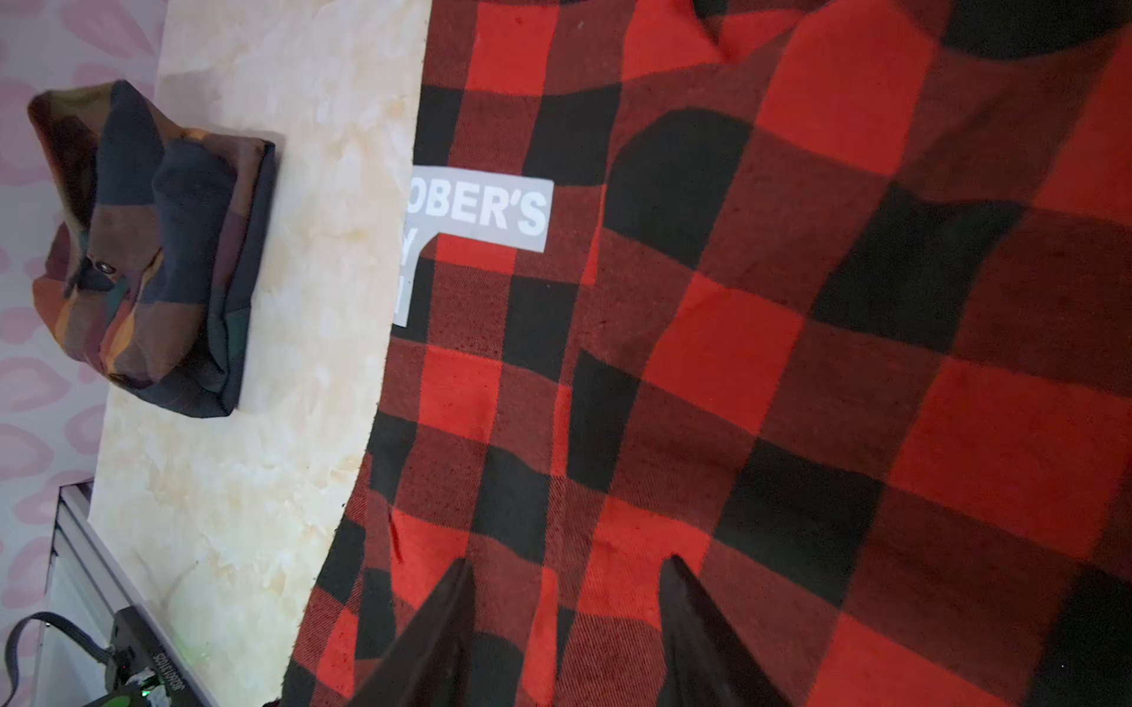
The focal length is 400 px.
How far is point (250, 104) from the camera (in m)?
0.303
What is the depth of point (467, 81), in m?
0.177
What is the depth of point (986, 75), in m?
0.104
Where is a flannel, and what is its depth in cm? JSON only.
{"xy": [796, 374], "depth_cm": 11.8}
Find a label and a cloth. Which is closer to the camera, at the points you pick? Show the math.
Label: pixel (489, 207), depth ≈ 17.5 cm
Cloth: pixel (143, 290), depth ≈ 28.7 cm
Compare the depths: 17.5 < 28.7
Answer: label
